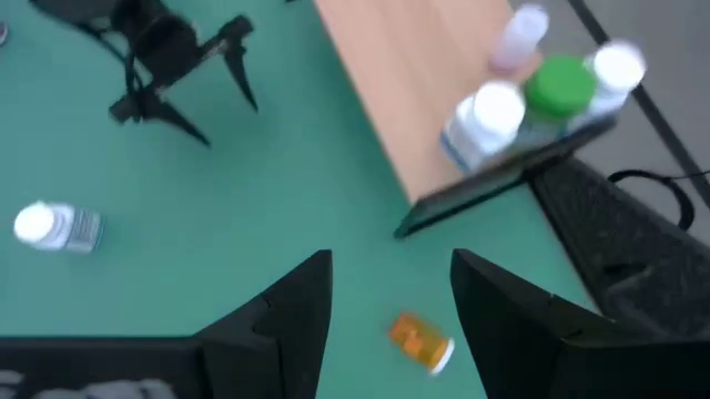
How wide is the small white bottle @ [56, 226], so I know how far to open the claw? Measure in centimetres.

My estimate is 5.1 cm.

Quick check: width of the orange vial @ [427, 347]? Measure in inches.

1.6 in wide.

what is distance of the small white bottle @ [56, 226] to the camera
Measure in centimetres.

38.7 cm.

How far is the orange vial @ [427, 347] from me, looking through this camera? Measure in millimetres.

It's 401 mm away.

